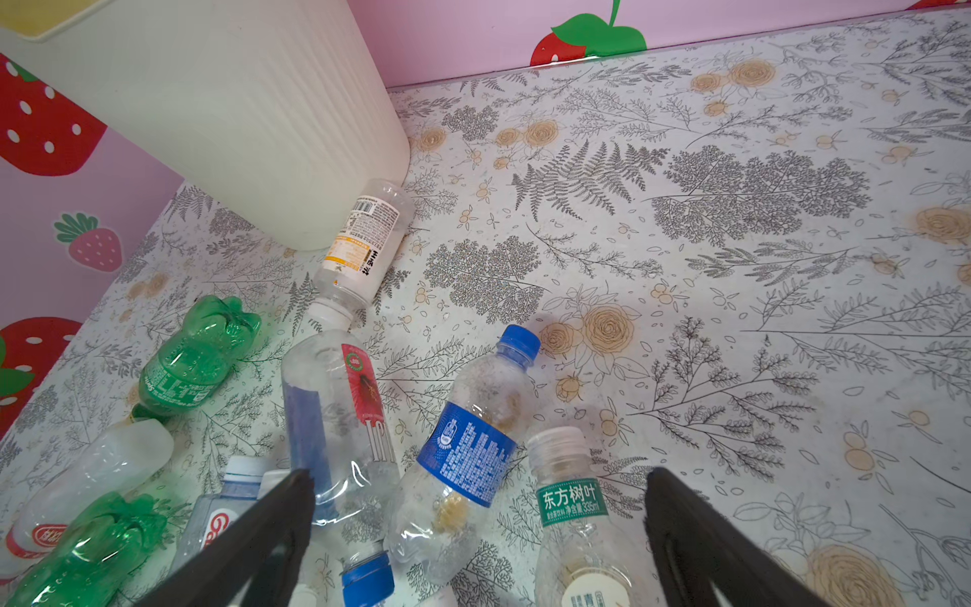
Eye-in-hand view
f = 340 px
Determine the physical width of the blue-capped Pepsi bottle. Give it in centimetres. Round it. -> 5 cm
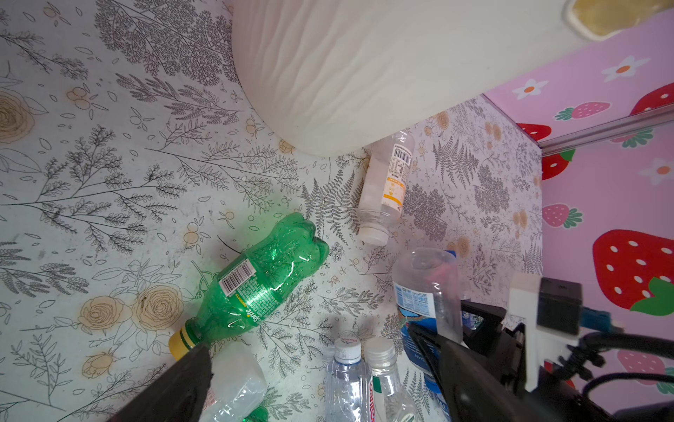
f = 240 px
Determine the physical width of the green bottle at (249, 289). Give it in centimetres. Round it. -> 6 cm
